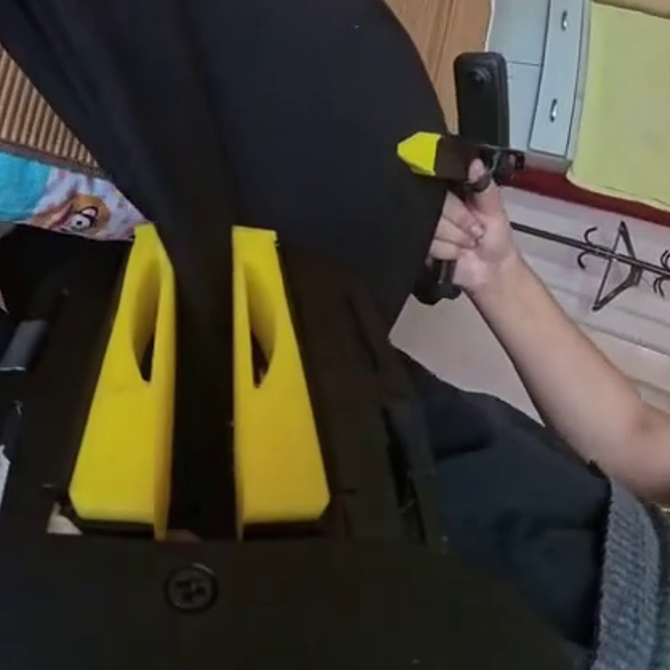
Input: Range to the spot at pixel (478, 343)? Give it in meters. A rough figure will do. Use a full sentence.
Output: The camera is separated from the spot at pixel (478, 343) by 2.1 m.
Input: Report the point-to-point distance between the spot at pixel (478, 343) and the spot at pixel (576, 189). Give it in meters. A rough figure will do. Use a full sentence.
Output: The direct distance between the spot at pixel (478, 343) and the spot at pixel (576, 189) works out to 0.8 m.
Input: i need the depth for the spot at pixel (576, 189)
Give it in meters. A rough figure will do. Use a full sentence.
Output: The z-distance from the camera to the spot at pixel (576, 189) is 1.7 m.
